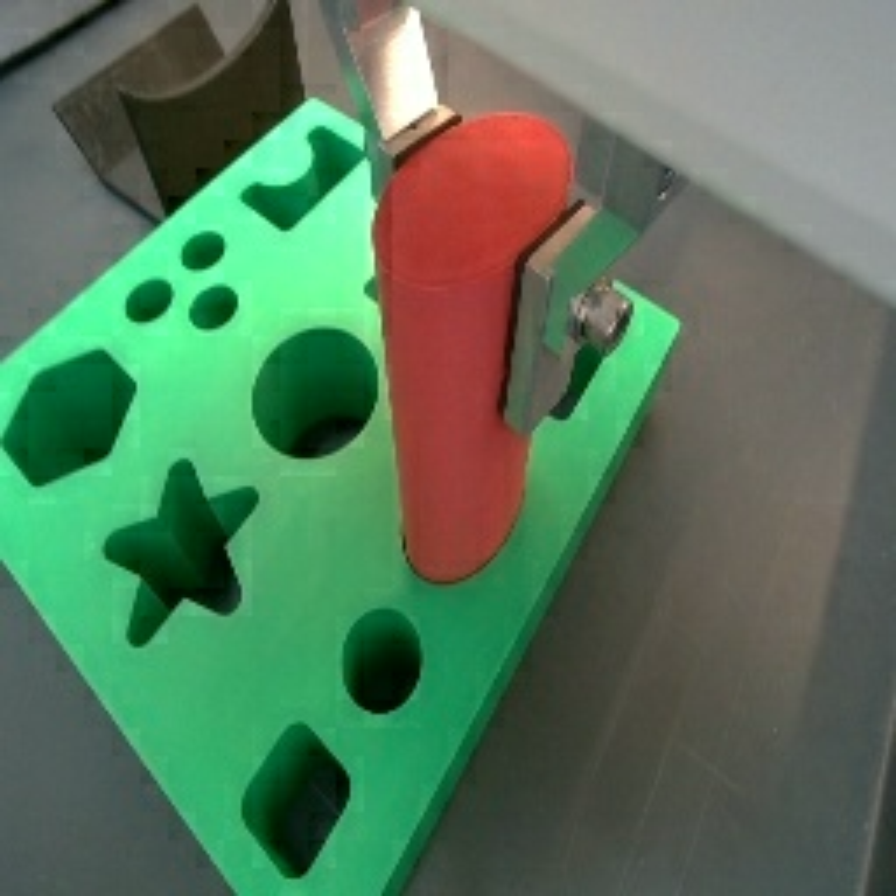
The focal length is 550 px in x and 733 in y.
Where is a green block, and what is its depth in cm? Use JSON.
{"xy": [306, 631], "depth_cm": 18.3}
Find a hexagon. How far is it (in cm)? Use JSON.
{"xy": [71, 418], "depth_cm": 25.1}
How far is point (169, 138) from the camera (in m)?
0.31
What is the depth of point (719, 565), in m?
0.24
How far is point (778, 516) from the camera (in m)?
0.25
